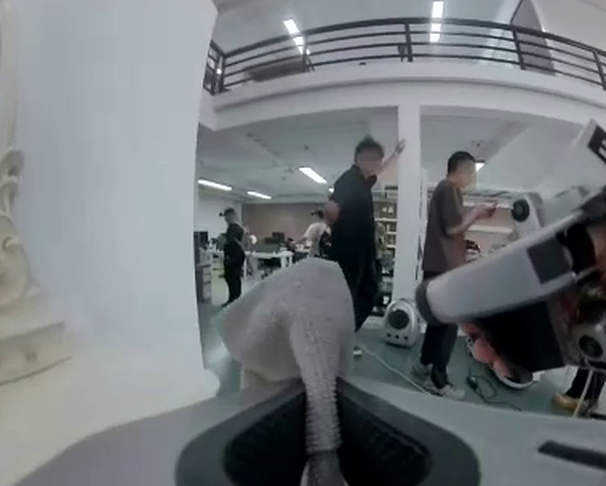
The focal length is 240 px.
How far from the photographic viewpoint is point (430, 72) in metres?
1.890

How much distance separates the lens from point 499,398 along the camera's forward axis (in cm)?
106.0

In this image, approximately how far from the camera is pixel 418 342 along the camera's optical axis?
6.350 ft

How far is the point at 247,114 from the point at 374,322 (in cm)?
283.5

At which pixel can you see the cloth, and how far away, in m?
(298, 320), 0.102 m

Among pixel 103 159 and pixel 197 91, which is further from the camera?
pixel 197 91

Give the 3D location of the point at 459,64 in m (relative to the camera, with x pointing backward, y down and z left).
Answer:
(-1.774, -1.745, -1.456)

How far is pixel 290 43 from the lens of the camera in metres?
2.666

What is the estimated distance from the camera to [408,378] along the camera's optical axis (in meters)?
1.445

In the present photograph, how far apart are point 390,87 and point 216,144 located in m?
2.697

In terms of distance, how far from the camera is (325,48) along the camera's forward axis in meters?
2.551

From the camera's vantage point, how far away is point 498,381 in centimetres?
122.5

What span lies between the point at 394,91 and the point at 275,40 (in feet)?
5.802

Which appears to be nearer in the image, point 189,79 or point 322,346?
point 322,346

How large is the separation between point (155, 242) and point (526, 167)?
460.5cm

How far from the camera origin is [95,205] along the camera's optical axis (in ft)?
1.713

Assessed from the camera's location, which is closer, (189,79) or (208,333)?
(189,79)

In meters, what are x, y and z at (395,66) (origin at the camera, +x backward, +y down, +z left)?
(-2.007, -1.757, -0.879)
